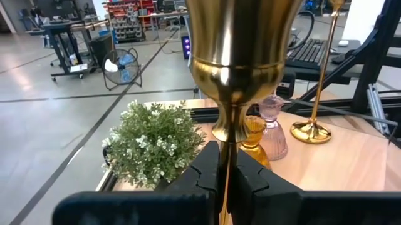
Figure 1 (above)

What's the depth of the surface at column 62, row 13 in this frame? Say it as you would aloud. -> one hundred thirty-five inches
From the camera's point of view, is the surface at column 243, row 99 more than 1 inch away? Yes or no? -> yes
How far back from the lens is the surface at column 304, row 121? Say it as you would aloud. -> sixteen inches
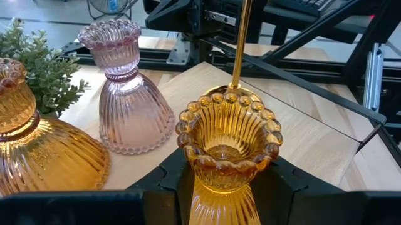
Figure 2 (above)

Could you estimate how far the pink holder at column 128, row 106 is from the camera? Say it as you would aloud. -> six inches
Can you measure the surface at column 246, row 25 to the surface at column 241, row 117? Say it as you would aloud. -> four inches
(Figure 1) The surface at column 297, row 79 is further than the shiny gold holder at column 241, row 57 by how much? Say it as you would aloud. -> thirty-three inches
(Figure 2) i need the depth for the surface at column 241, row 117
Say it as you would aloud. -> three inches
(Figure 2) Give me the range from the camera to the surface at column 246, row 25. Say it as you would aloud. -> six inches
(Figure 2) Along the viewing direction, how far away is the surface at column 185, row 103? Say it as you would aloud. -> eight inches
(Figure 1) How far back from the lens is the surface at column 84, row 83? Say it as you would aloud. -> one hundred forty-one inches
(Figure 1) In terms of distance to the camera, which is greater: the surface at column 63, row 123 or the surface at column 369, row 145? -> the surface at column 63, row 123
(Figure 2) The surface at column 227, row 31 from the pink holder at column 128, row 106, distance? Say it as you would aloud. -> eight inches
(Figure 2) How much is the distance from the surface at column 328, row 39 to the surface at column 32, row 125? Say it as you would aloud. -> thirty inches
